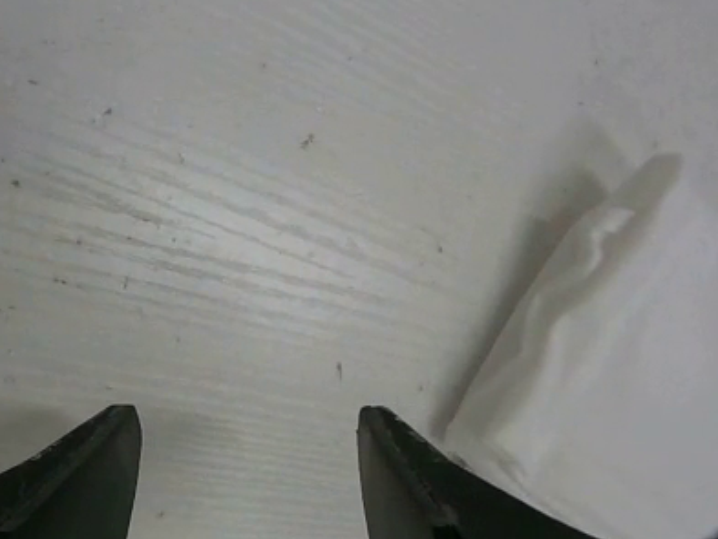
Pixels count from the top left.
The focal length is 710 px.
I need the actual distance from pixel (658, 412) to pixel (428, 510), not the on-screen one.
A) 8.5 inches
B) 14.5 inches
C) 25.0 inches
D) 43.0 inches
A) 8.5 inches
If you measured from the camera, how much farther would pixel (464, 424) be than pixel (428, 510)?
A) 5.6 inches
B) 10.5 inches
A) 5.6 inches
Who's farther from the camera here, pixel (134, 512) or pixel (658, 10)?
A) pixel (134, 512)
B) pixel (658, 10)
B) pixel (658, 10)
